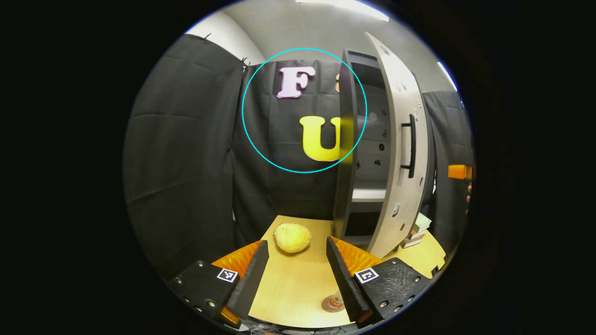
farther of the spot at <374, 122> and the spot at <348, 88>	The spot at <374, 122>.
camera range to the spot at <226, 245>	0.980 metres.
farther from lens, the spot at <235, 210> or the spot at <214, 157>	The spot at <235, 210>.
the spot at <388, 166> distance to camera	0.718 metres.
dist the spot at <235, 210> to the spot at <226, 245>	0.363 metres.
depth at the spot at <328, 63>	0.827 metres.
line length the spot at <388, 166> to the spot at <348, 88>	0.523 metres.
